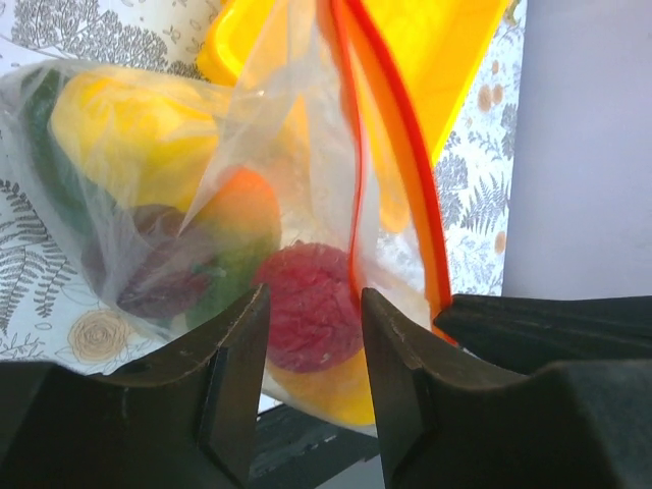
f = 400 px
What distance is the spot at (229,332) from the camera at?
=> I'd say 97 millimetres.
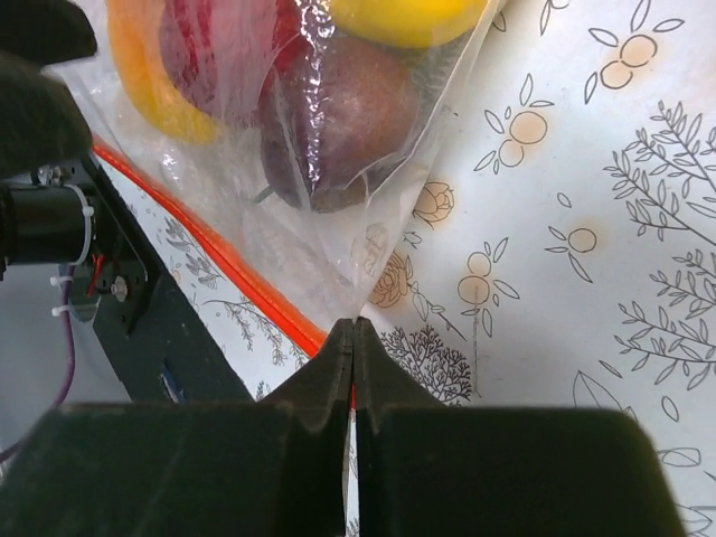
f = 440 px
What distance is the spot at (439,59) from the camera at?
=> I'd say 148 millimetres.
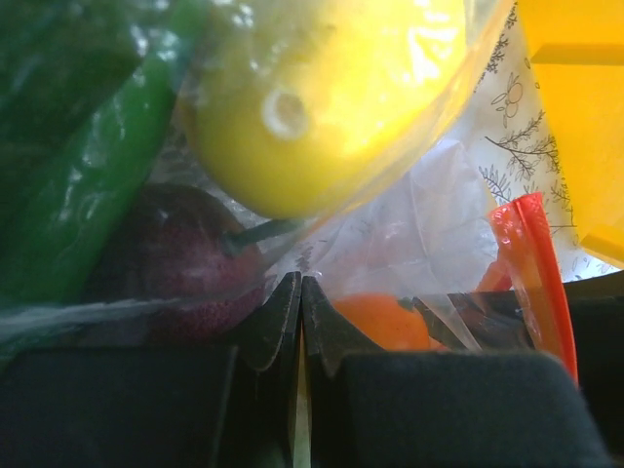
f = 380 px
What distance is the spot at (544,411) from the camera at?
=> I'd say 30 millimetres.
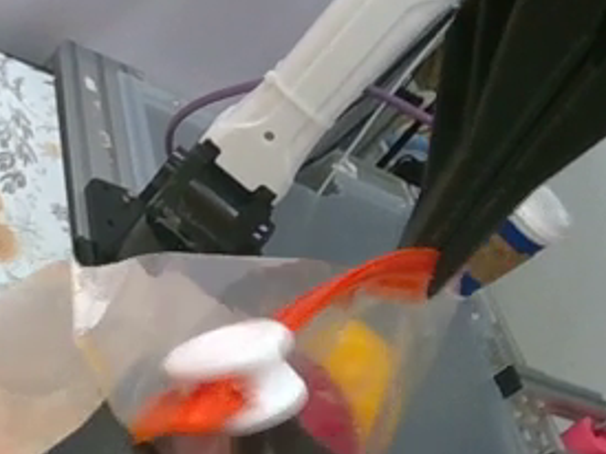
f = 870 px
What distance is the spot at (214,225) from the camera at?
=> I'd say 571 millimetres.
